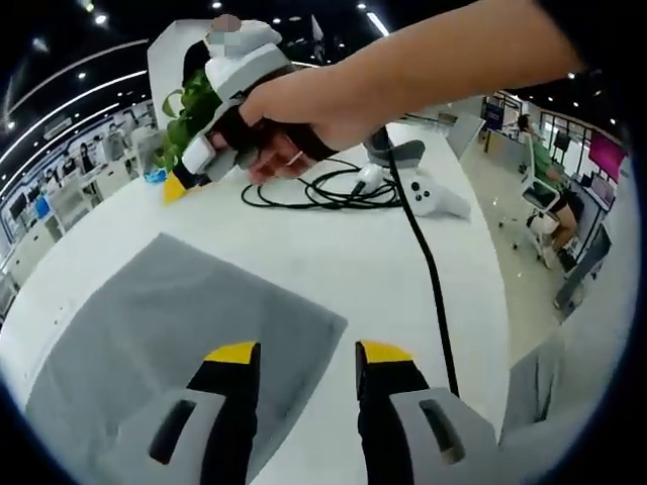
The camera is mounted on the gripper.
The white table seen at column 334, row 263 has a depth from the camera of 251 millimetres.
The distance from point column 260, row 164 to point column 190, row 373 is 205 millimetres.
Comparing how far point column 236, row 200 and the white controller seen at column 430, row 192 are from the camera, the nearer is the white controller seen at column 430, row 192.
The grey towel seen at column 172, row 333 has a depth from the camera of 174 millimetres.
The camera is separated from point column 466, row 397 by 115 millimetres.
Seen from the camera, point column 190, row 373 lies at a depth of 145 millimetres.
